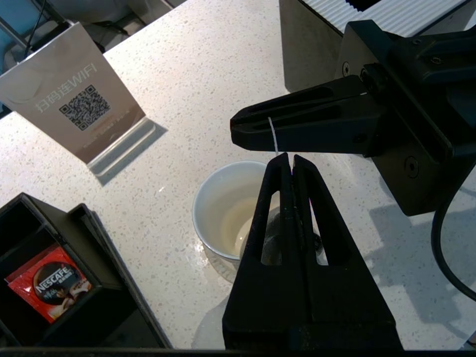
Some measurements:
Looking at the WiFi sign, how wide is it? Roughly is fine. 10 centimetres
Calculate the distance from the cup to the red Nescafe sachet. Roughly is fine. 18 centimetres
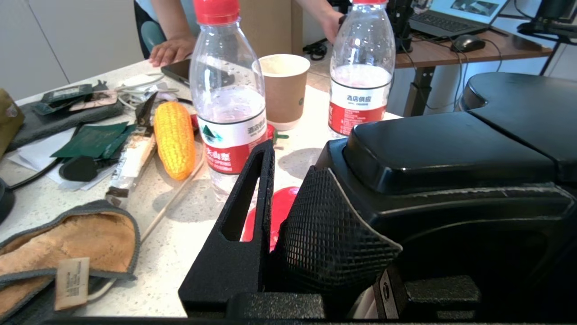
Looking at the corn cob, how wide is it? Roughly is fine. 5 centimetres
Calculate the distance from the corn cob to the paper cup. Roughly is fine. 16 centimetres
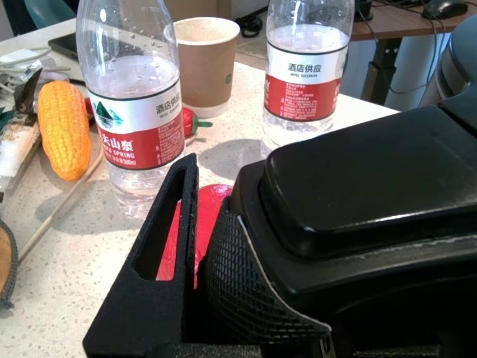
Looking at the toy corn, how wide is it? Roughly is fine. 5 centimetres
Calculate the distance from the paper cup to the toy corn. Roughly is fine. 15 centimetres
